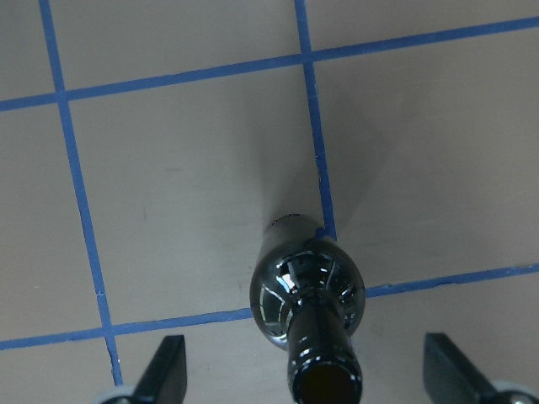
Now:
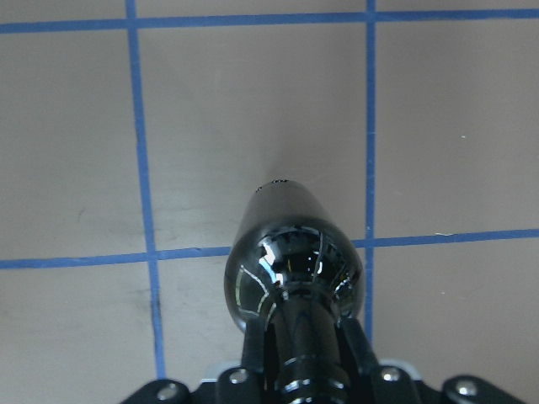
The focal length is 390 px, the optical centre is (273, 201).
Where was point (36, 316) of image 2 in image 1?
[224, 375]
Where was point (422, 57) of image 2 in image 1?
out of view
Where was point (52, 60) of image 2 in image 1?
[229, 105]
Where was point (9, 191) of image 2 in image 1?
[192, 245]
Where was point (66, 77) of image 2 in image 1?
[244, 121]
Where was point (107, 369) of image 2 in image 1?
out of view
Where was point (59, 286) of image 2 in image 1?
[246, 340]
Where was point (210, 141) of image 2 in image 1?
[396, 169]
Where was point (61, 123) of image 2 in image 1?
[241, 169]
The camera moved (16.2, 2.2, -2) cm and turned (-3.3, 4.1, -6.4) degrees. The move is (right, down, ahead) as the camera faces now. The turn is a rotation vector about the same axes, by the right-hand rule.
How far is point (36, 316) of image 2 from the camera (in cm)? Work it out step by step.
Same point in image 1: (224, 375)
Lens distortion: small
With the camera's turn undone = (224, 375) rotated by (3.3, -4.1, 6.4) degrees = (179, 343)
Disparity in x = 179 - 36 = 143 px
Pixels from centre = 179 - 273 = -94 px
Depth = (focal length · move right - pixels from centre · move ahead) / disparity = (390 · 16.2 - (-94) · (-2)) / 143 = (6318 - 188) / 143 = 6130 / 143 = 42.9 cm
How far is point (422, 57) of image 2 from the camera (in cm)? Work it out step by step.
Same point in image 1: out of view, so can't triangulate
Depth by eye ≈ 40.7 cm
